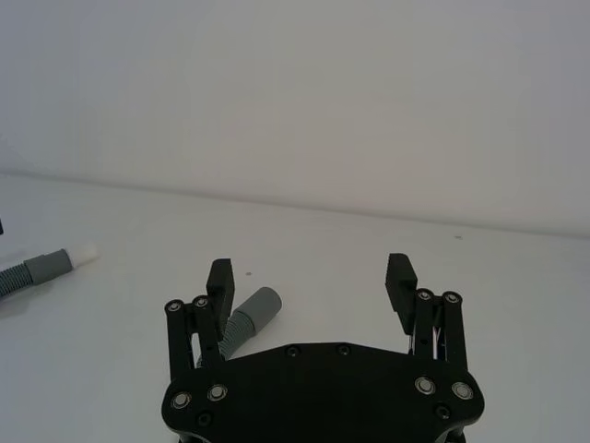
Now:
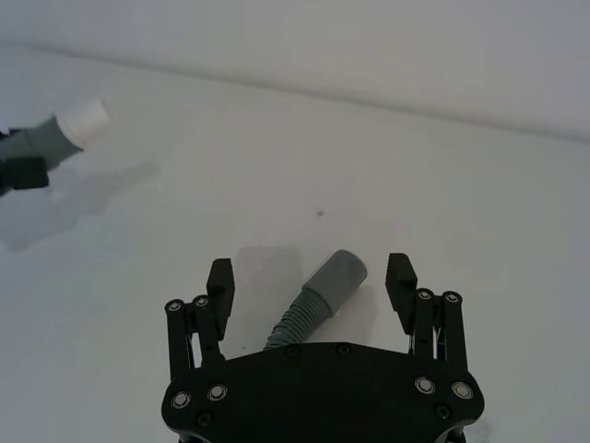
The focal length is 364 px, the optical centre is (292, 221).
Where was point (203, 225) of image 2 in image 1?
[163, 289]
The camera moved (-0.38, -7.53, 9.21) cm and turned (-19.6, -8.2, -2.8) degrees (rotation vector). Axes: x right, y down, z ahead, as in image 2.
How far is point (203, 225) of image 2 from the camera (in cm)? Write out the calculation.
Match in image 1: (163, 289)
Lens distortion: small
Without the rotation = (163, 289) rotated by (19.6, 8.2, 2.8) degrees = (220, 158)
Shift in y = 158 − 225 = -67 px
Pixels from centre = 158 − 221 = -63 px
Depth = (focal length × move down − pixels from centre × move ahead) ÷ shift = (364 × (-7.53) − (-63) × 9.21) ÷ (-67) = (-2740.92 − (-580.23)) ÷ (-67) = -2160.69 ÷ (-67) = 32.2 cm
